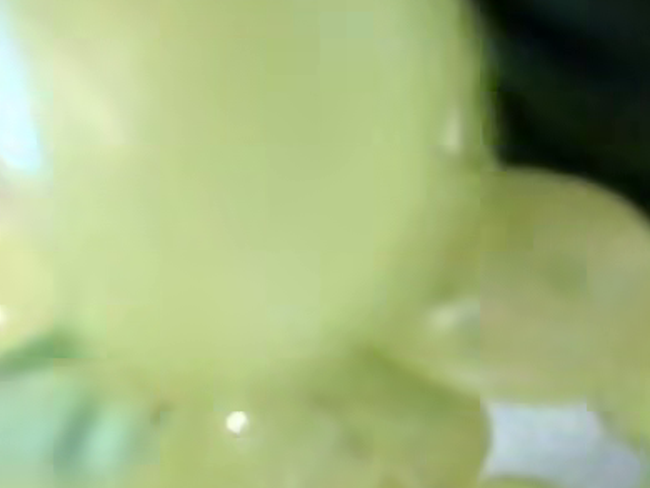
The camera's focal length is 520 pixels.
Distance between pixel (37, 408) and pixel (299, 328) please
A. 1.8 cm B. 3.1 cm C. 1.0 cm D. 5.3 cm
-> B. 3.1 cm
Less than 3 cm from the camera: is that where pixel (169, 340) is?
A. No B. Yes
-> A. No
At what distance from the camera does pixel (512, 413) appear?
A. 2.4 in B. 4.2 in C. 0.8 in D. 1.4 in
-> A. 2.4 in
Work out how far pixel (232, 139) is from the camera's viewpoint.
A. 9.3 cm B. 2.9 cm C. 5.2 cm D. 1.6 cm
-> C. 5.2 cm
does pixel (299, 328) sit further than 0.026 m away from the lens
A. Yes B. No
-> A. Yes
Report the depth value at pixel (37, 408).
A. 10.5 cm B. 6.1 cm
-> B. 6.1 cm
